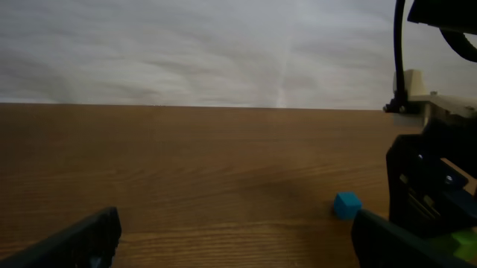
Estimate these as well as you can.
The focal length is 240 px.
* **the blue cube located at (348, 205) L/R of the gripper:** right
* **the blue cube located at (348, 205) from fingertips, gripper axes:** 5.8 inches to the right, 6.3 inches down, 7.5 inches forward
